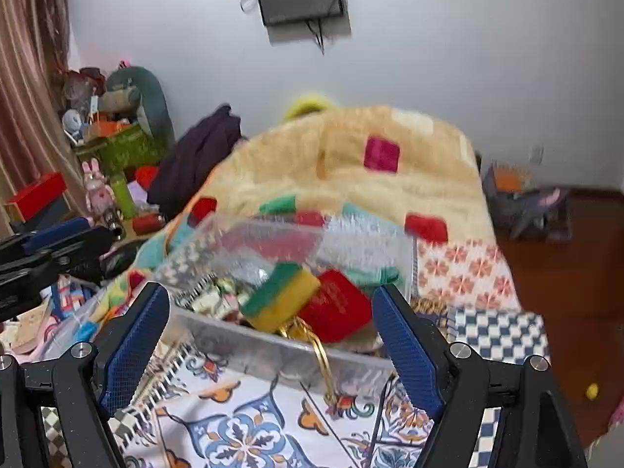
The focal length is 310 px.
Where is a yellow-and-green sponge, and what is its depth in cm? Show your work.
Location: (280, 296)
Edges: (253, 328), (305, 268)
Span in pixels = sqrt((305 - 253)**2 + (328 - 268)**2) = 79 px
True span ~ 6.7 cm
Distance from the camera = focal length * true span / span in pixels = 310 * 6.7 / 79 = 26.3 cm
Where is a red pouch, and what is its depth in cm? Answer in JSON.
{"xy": [339, 303], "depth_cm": 24.7}
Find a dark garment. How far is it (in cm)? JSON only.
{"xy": [199, 156], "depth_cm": 92.7}
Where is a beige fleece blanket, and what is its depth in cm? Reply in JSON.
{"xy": [376, 180], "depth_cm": 64.2}
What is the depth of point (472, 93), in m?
1.172
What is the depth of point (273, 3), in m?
1.207
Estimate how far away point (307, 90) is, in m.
1.488
